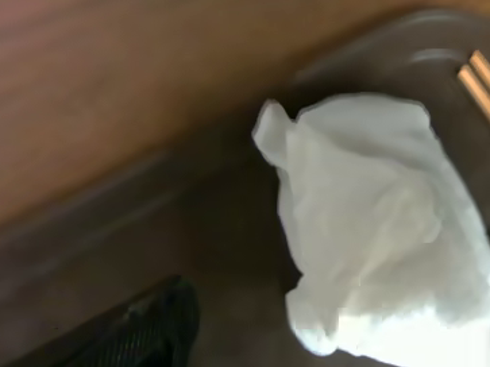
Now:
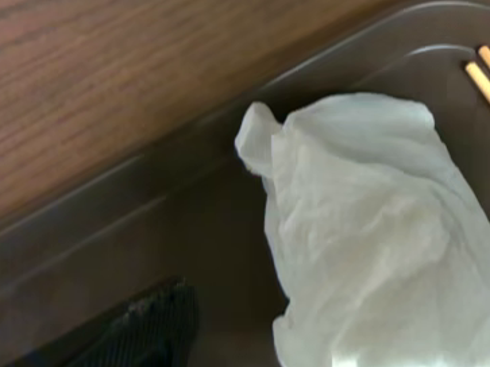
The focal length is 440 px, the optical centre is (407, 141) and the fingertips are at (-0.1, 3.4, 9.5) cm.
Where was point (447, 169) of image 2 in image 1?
[440, 163]
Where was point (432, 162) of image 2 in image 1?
[427, 157]
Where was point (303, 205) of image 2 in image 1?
[314, 192]
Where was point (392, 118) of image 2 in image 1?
[392, 116]
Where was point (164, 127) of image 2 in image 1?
[188, 123]
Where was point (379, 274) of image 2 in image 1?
[381, 253]
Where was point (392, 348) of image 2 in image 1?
[391, 316]
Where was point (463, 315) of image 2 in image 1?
[454, 288]
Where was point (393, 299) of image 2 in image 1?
[392, 274]
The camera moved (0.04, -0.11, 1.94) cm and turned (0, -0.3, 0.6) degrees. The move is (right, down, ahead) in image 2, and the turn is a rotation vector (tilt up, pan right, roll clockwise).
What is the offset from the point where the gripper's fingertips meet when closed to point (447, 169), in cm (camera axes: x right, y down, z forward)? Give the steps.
In image 1: (440, 163)
Lens distortion: small
With the camera's turn undone = (440, 163) rotated by (0, 0.3, -0.6) degrees = (443, 163)
Shift in y = 163 − 169 = -6 px, too small to triangulate
Estimated depth ≈ 14.6 cm
Right of the camera = (x − centre x) × depth ÷ focal length = (447 − 407) × 14.6 ÷ 440 = 1.3 cm
Down from the camera = (y − centre y) × depth ÷ focal length = (169 − 141) × 14.6 ÷ 440 = 0.9 cm
From the fingertips = (right, down, depth) − fingertips = (1.3, 0.9, 14.6) − (-0.1, 3.4, 9.5) = (1.4, -2.5, 5.1) cm
Between the fingers? no
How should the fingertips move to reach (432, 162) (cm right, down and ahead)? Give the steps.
In image 1: (427, 157)
Lens distortion: small
With the camera's turn undone = (427, 157) rotated by (0, 0.3, -0.6) degrees = (429, 157)
Shift in y = 157 − 162 = -5 px, too small to triangulate
Estimated depth ≈ 14.6 cm
Right of the camera = (x − centre x) × depth ÷ focal length = (432 − 407) × 14.6 ÷ 440 = 0.8 cm
Down from the camera = (y − centre y) × depth ÷ focal length = (162 − 141) × 14.6 ÷ 440 = 0.7 cm
From the fingertips = (right, down, depth) − fingertips = (0.8, 0.7, 14.6) − (-0.1, 3.4, 9.5) = (0.9, -2.7, 5.1) cm
Between the fingers? no
